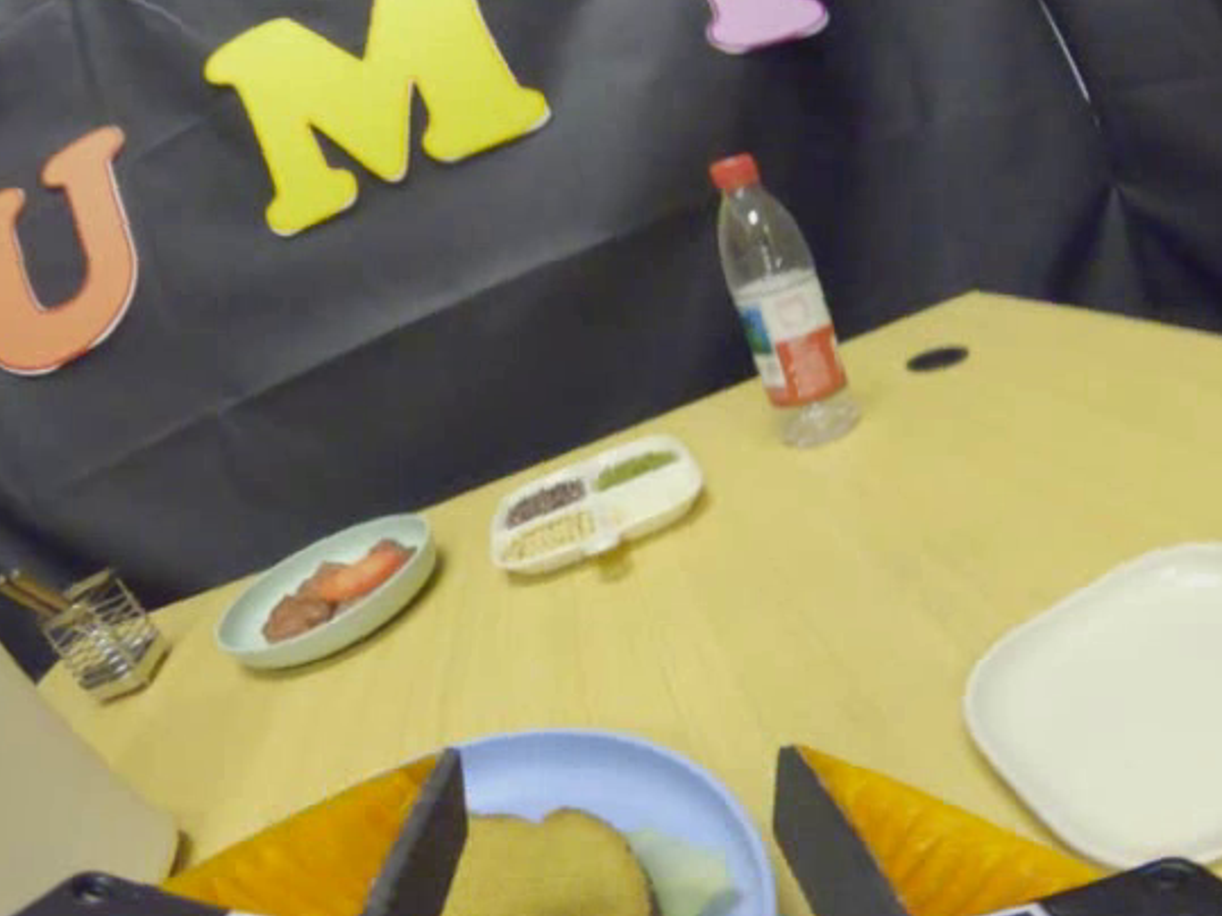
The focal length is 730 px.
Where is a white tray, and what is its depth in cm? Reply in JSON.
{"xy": [1173, 697], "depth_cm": 17.5}
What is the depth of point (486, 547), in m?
0.57
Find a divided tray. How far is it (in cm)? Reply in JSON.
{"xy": [595, 504], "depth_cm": 53.4}
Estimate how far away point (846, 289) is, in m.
0.87
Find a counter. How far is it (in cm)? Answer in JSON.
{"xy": [889, 583], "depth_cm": 32.3}
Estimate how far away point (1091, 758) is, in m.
0.17
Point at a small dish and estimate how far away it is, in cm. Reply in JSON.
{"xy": [327, 588], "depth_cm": 53.3}
